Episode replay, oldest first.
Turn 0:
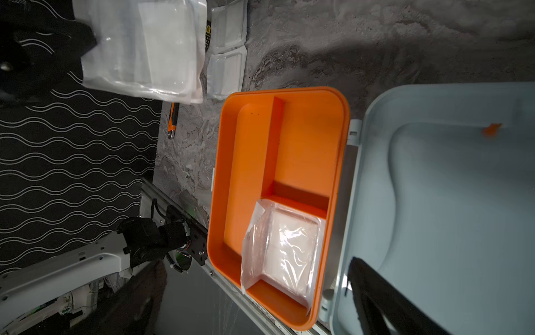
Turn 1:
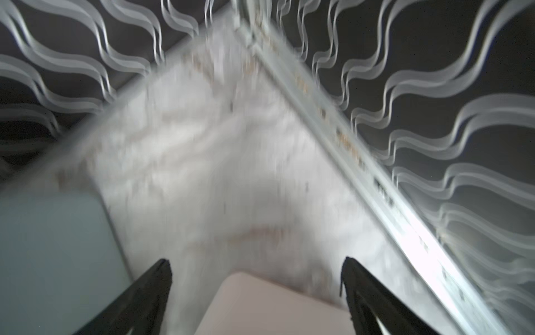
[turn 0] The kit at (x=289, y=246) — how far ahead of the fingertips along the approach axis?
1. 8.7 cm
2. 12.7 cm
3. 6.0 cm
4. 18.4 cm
1
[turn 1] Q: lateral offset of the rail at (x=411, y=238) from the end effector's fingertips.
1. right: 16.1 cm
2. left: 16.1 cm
1
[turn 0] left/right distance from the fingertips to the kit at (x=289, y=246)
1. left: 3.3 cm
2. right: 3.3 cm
2
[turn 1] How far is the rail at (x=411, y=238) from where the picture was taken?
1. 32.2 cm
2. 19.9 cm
2
